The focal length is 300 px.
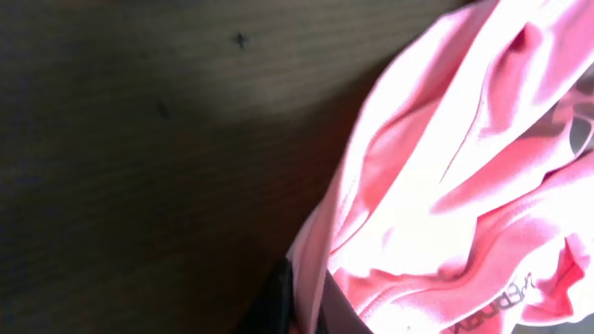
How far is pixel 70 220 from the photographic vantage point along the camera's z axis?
0.284ft

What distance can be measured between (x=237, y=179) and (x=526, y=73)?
0.151 meters

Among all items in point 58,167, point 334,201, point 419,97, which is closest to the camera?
point 58,167

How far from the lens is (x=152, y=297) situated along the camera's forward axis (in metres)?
0.094

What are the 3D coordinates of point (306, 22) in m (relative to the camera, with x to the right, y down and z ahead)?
(0.003, -0.059, 0.123)

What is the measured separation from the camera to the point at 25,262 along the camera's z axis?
0.082m

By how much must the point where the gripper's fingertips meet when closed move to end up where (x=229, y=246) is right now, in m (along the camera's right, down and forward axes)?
(-0.023, -0.006, 0.009)

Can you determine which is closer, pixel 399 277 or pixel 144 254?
pixel 144 254

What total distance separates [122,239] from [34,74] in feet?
0.177

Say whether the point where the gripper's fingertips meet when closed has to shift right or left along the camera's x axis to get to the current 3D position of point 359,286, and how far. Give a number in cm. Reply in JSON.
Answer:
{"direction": "right", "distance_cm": 2.6}

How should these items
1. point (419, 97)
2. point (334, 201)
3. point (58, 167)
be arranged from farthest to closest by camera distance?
point (419, 97)
point (334, 201)
point (58, 167)

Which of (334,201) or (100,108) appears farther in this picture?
(334,201)

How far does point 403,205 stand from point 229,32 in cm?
9.9

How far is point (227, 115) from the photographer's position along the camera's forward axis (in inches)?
4.23

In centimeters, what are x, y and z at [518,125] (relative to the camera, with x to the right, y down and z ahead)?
(10.9, -2.1, 14.8)

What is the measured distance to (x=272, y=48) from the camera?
0.116m

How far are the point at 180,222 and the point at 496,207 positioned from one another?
5.76 inches

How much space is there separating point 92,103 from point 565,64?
0.214 metres

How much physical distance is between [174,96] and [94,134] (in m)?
0.026

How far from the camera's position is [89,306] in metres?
0.087

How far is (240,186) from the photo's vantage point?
107 millimetres

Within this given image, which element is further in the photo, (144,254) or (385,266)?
(385,266)

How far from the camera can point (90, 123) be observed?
0.297 ft

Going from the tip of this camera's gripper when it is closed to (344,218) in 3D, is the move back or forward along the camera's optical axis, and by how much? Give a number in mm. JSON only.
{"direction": "forward", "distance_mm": 23}

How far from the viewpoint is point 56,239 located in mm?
85

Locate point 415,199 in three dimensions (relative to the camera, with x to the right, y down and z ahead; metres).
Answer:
(0.051, 0.014, 0.133)

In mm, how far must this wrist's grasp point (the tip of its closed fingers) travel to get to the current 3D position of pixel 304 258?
6
